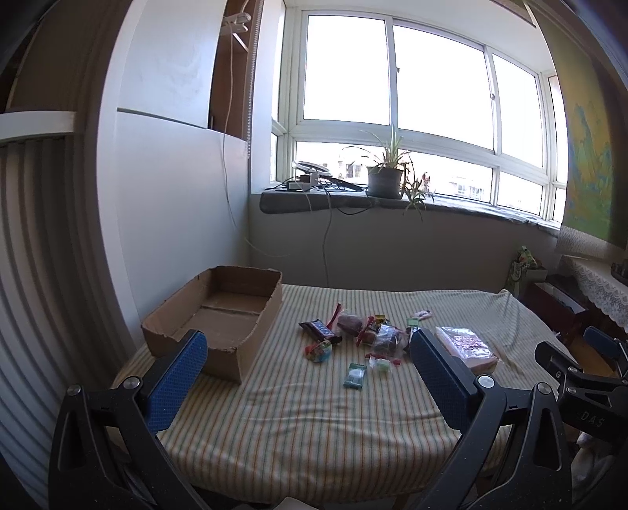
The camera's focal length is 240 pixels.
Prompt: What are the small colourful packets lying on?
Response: They are lying on a striped cloth.

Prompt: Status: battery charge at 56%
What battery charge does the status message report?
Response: The battery charge is 56%.

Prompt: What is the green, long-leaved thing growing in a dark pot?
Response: A houseplant

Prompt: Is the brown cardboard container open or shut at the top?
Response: It is open at the top.

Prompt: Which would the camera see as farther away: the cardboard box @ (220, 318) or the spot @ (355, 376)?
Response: cardboard box

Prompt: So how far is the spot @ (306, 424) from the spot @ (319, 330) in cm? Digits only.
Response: 16.8

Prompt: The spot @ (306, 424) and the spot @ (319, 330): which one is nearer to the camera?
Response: spot @ (306, 424)

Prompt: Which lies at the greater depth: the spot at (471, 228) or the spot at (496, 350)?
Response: spot at (471, 228)

